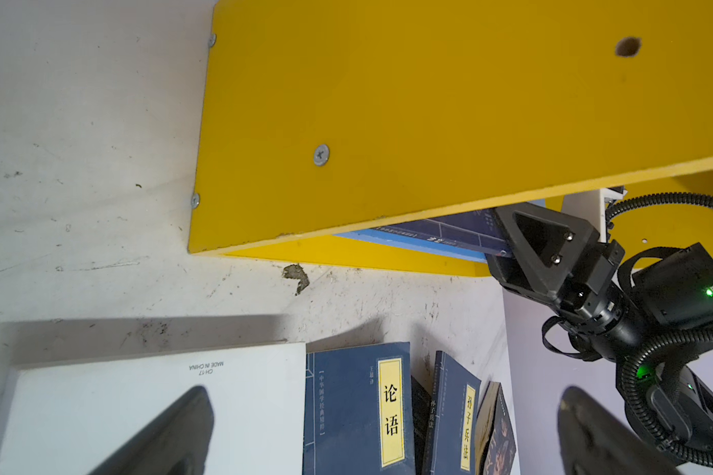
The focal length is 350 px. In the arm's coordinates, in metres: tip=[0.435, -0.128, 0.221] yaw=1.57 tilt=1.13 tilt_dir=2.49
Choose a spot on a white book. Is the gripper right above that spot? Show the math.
White book: pixel (120, 387)
Where the gripper would land: (135, 375)
Error right in the picture ≈ -0.005 m
Error up in the picture ≈ -0.005 m
Picture right, in the arm's axes = (cos(yaw), sin(yaw)) = (cos(1.57), sin(1.57)) = (0.001, 1.000)
Picture up, in the arm's axes = (-sin(yaw), cos(yaw)) = (-1.000, 0.001)
Move = error right * picture right + error up * picture up = -0.005 * (0.001, 1.000) + (-0.005) * (-1.000, 0.001) = (0.005, -0.005) m
Goal = tip + move = (0.435, -0.128) + (0.005, -0.005) = (0.440, -0.133) m
Length of the move = sqrt(0.005^2 + (-0.005)^2) = 0.007 m
Lined up (within 0.02 m)? 0.007 < 0.02, so yes
